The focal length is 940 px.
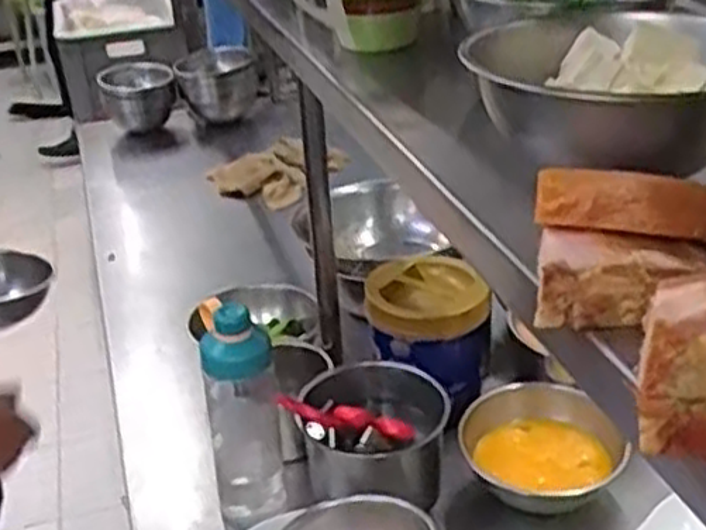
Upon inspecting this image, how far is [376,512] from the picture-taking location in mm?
867

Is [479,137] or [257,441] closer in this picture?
[479,137]

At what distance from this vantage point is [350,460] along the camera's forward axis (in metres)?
0.92

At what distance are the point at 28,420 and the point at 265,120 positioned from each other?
54.06 inches

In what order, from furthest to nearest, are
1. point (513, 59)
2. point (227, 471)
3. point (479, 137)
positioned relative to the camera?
point (227, 471)
point (479, 137)
point (513, 59)

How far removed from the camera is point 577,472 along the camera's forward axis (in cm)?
98.2

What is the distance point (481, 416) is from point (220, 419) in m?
0.28

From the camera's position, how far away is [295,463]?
1.06m

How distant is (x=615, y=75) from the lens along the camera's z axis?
49.6 centimetres

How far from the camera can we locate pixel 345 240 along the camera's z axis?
139.1cm

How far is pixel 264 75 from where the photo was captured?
2.29 meters

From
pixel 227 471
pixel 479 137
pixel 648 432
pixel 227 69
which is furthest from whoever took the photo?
pixel 227 69

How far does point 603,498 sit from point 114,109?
5.884 ft

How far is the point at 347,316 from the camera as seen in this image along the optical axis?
1222 mm

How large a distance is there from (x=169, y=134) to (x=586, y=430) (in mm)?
1578

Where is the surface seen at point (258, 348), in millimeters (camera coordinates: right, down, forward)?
(-90, 80, 899)

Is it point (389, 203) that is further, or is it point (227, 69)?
point (227, 69)

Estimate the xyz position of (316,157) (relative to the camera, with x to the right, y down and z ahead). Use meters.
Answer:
(-0.038, -0.113, 0.979)

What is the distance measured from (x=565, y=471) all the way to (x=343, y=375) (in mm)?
262

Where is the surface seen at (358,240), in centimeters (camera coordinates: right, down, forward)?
(0.8, -3.7, 139.9)

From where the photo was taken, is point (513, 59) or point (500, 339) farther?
point (500, 339)

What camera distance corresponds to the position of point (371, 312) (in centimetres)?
111.0

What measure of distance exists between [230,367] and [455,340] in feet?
0.94
